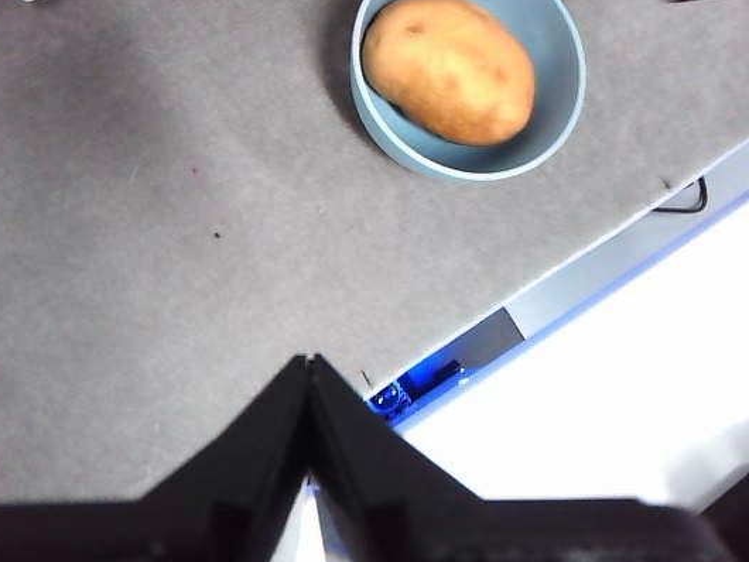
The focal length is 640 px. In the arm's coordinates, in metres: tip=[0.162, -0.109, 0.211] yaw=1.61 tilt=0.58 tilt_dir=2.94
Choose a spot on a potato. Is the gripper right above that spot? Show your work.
Potato: at (440, 55)
Going straight down, the gripper lands at: (245, 389)
Error right in the picture ~ 0.086 m
Error up in the picture ~ 0.156 m
Picture right, in the arm's axes = (cos(yaw), sin(yaw)) = (cos(1.61), sin(1.61)) = (-0.039, 0.999)
Picture up, in the arm's axes = (-sin(yaw), cos(yaw)) = (-0.999, -0.039)
Move = error right * picture right + error up * picture up = 0.086 * (-0.039, 0.999) + 0.156 * (-0.999, -0.039) = (-0.159, 0.080) m
Target = tip + move = (0.162, -0.109) + (-0.159, 0.080) = (0.003, -0.029) m
Distance to move = sqrt((-0.159)**2 + 0.080**2) = 0.178 m
Lined up (within 0.02 m)? 0.178 >= 0.02, so no
